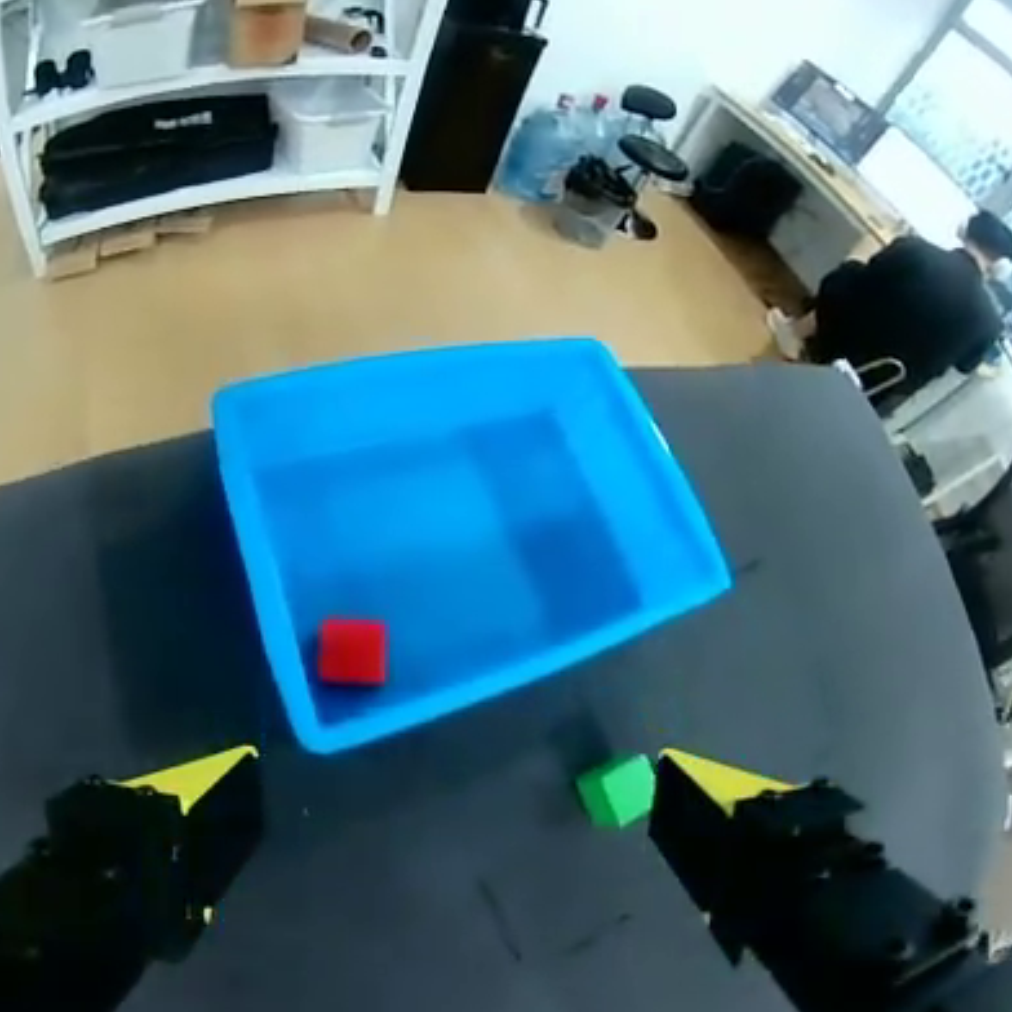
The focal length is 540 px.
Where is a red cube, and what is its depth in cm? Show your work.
Position in the image: (352, 651)
Opposite edges: (316, 653), (385, 653)
Span in the image = 385 - 316 = 69 px
Actual span ≈ 3.1 cm
Depth = focal length × actual span / span in the image = 540 × 3.1 / 69 = 24.3 cm
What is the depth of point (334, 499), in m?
0.29
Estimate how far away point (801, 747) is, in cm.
31.9
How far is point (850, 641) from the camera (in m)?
0.37
